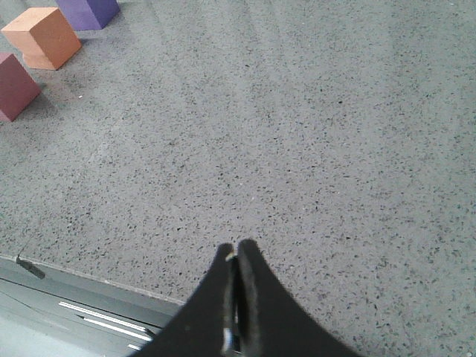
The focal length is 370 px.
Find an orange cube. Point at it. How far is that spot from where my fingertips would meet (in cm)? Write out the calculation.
Where the fingertips would meet: pixel (245, 270), depth ≈ 11.7 cm
Orange cube: pixel (40, 33), depth ≈ 48.7 cm
Forward = object depth − fingertip depth = 48.7 − 11.7 = 37.0 cm
Right of the fingertips ≈ -26.0 cm
Down from the fingertips ≈ -21.2 cm
Straight-line distance = √(forward² + right² + down²) = √(37.0² + (-26.0)² + (-21.2)²) = 49.9 cm
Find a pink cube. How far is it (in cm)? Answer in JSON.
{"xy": [18, 88], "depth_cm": 46.0}
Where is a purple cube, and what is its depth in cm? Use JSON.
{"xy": [85, 14], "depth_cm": 56.6}
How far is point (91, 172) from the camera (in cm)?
36.6
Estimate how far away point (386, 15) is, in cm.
42.3
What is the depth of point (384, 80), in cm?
35.5
